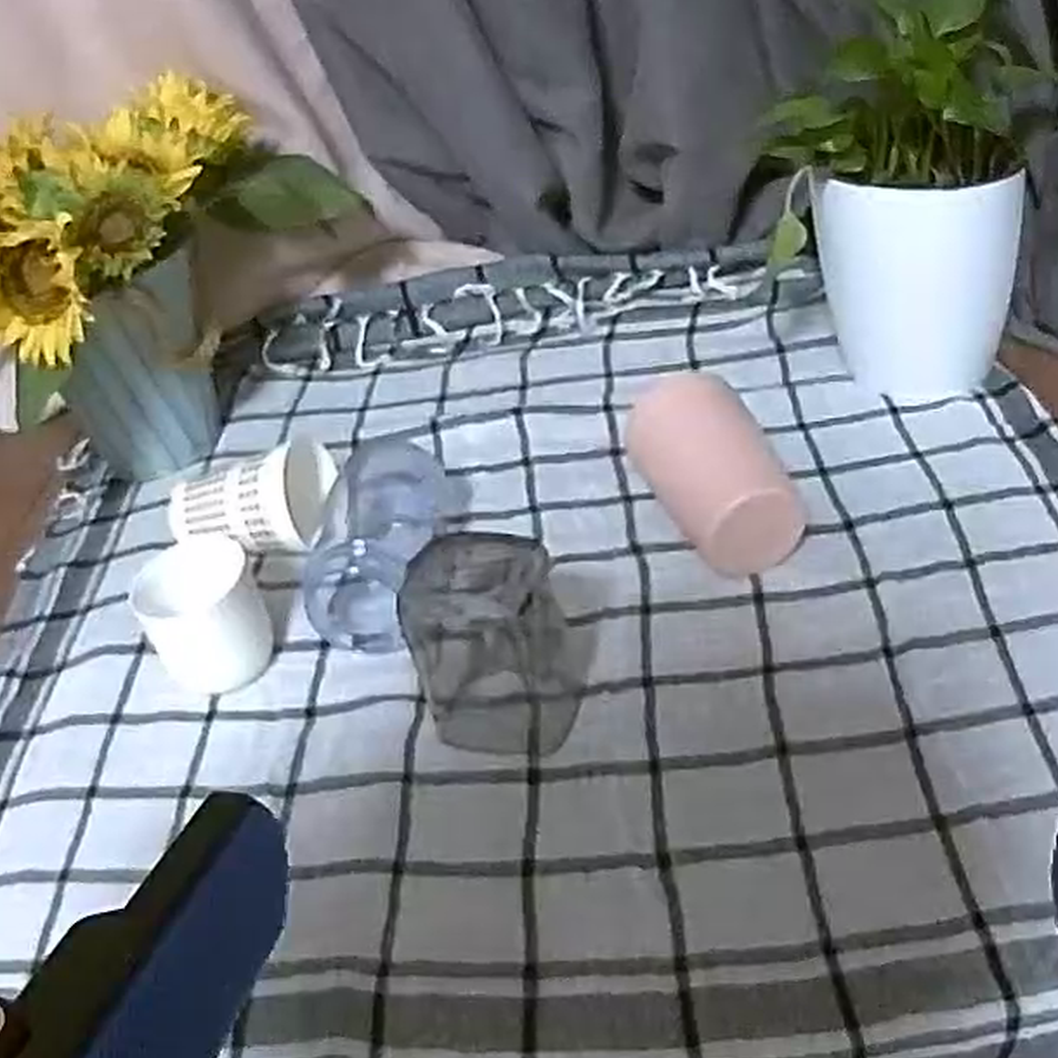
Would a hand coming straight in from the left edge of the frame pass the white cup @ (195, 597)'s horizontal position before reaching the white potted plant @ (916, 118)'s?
yes
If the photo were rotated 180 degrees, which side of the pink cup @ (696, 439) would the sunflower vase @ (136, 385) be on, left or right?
right
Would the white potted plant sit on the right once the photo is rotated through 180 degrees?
no
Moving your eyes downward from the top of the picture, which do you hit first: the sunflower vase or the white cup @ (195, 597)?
the sunflower vase
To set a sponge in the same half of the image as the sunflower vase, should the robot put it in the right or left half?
left
